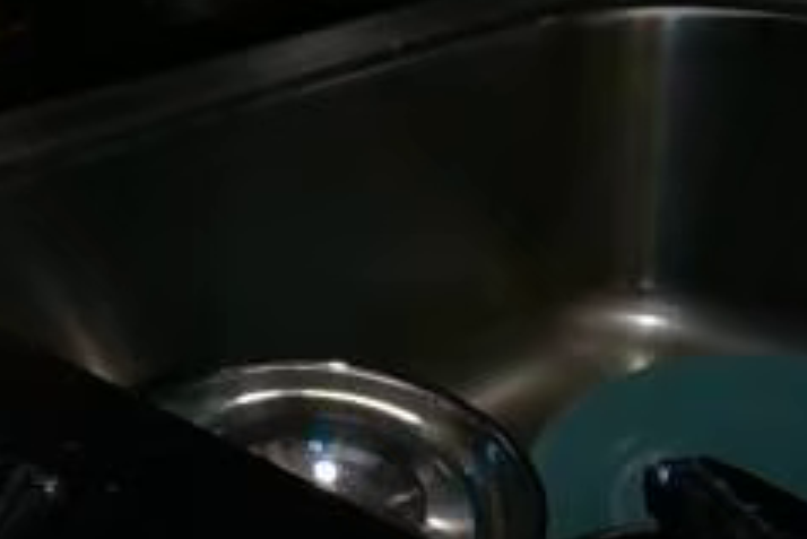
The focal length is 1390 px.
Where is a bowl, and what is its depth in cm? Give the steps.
Location: (350, 462)
Edges: (234, 366), (546, 522)
Size in the image = √((546 − 234)² + (522 − 366)²) = 349 px
Real size ≈ 14.2 cm
Depth = focal length × real size ÷ size in the image = 1390 × 14.2 ÷ 349 = 56.6 cm
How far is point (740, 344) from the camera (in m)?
0.707
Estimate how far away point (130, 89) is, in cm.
54.7
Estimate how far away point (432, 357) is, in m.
0.677
